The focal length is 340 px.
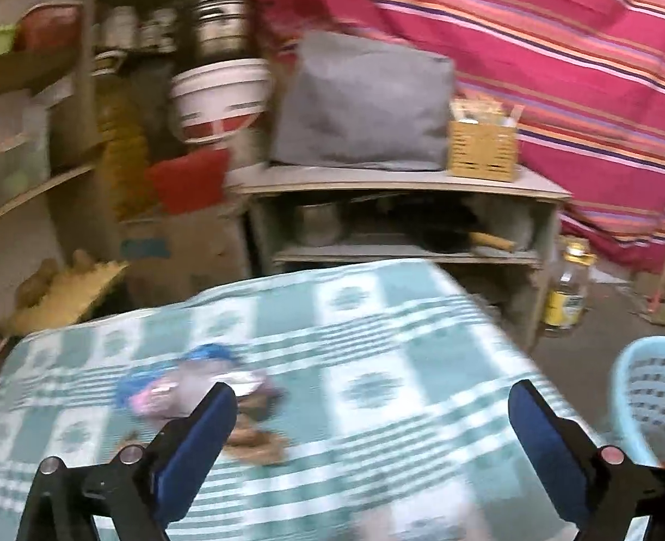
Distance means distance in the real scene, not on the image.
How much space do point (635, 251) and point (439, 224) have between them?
3.496 ft

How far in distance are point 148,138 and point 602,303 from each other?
187.7 centimetres

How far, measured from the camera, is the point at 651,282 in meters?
1.06

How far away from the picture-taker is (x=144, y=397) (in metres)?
0.23

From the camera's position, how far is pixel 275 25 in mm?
919

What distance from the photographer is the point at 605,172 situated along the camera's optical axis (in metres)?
0.90

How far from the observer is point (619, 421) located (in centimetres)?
18.1

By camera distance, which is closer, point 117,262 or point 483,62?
point 117,262

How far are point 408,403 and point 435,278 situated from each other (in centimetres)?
21.8

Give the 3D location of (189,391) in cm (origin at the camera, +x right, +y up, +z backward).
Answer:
(-11.7, -9.4, -24.0)

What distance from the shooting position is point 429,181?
684 millimetres

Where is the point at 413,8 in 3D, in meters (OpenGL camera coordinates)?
(0.220, 0.828, -0.795)

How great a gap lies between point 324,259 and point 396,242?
202 mm

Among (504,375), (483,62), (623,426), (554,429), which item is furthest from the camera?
(483,62)

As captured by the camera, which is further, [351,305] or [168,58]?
[168,58]

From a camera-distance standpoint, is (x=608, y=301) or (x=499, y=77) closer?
(x=499, y=77)

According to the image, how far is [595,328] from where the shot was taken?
100.2cm

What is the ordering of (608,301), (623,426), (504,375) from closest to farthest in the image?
(623,426)
(504,375)
(608,301)

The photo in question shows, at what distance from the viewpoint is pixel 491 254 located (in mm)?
793

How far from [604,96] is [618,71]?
13.9 centimetres

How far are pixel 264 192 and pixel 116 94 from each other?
55.7 centimetres

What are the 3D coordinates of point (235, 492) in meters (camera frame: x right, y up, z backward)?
(-0.079, -0.165, -0.207)

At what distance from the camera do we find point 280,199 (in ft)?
2.93
